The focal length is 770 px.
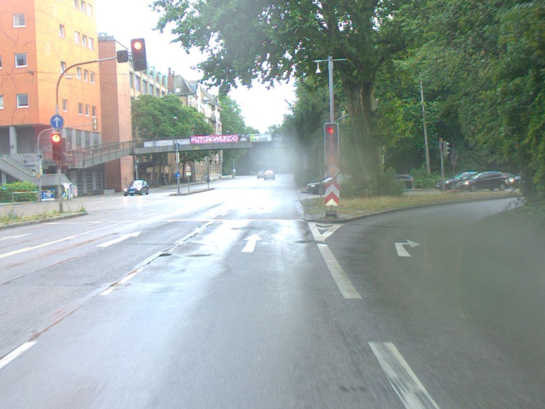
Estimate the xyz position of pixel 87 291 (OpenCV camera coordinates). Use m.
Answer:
(-2.52, 1.13, 10.44)

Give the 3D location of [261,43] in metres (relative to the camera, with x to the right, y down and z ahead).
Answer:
(-0.54, -7.45, 37.15)

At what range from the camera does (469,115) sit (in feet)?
79.5

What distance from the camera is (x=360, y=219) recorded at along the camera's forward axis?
2757 centimetres

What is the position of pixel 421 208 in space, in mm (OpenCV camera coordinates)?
(6753, 150, 35091)

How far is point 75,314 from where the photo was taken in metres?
8.69

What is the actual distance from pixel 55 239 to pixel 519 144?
39.0ft

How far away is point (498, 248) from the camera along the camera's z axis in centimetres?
1660

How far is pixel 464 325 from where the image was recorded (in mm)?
8172

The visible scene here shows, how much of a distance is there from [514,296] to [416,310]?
1.90 m

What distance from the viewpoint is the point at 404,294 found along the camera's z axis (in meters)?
10.4

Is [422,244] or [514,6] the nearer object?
[514,6]

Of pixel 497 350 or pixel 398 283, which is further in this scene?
pixel 398 283

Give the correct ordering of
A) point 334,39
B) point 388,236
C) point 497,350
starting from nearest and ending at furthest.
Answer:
1. point 497,350
2. point 388,236
3. point 334,39

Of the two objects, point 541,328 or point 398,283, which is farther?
point 398,283

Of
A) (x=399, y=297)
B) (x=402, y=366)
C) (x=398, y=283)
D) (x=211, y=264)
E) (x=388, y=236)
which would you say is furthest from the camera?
(x=388, y=236)

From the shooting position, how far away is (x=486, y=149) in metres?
22.1

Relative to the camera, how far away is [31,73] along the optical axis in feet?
257

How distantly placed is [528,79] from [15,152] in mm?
69826

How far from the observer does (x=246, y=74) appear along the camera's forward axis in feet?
135

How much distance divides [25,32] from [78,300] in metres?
74.6

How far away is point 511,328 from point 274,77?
1415 inches

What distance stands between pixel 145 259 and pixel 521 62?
9.45 metres
